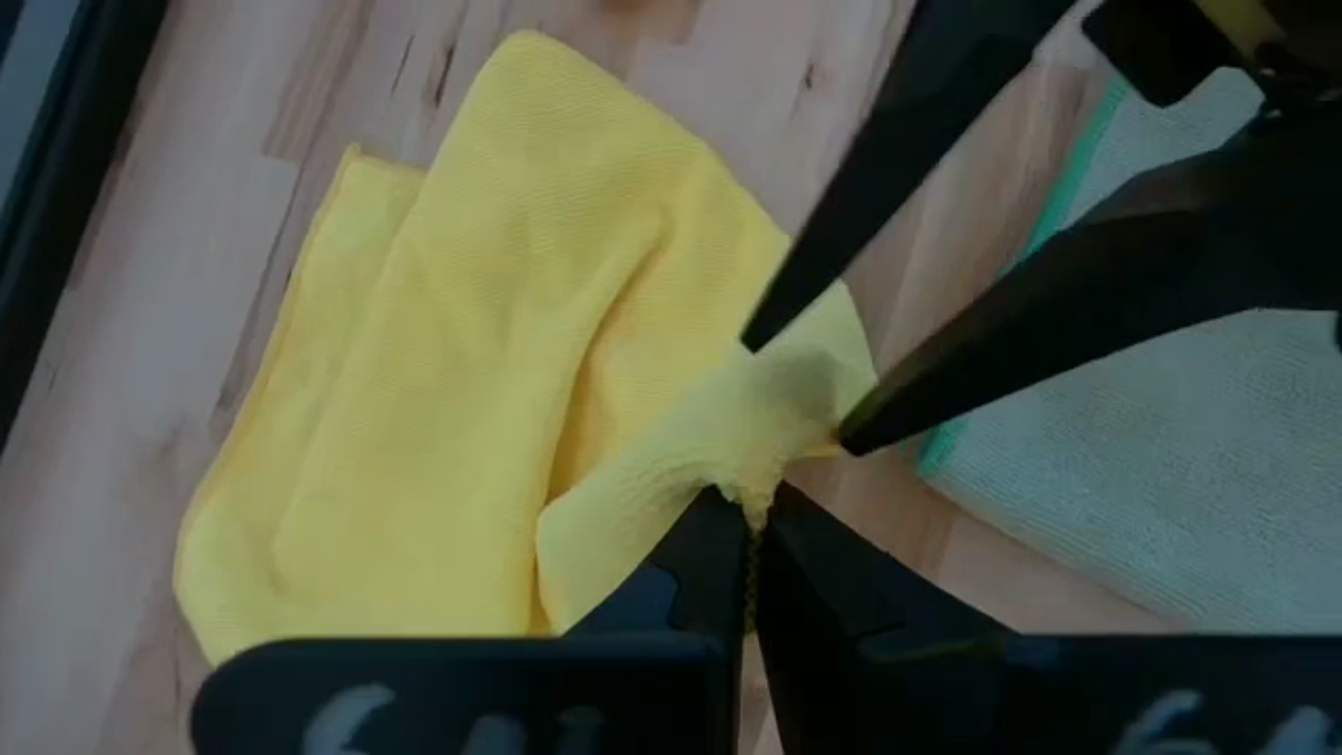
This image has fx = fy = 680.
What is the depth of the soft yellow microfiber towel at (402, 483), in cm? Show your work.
True size ≈ 27.1 cm
Opposite edges: (219, 662), (726, 170)
Size in the image = √((726 − 219)² + (662 − 170)²) = 706 px
Distance from the camera = focal length × true size ÷ size in the image = 680 × 27.1 ÷ 706 = 26.1 cm
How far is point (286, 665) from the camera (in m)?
0.035
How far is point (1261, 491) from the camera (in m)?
0.231
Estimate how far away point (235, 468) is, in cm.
27.3
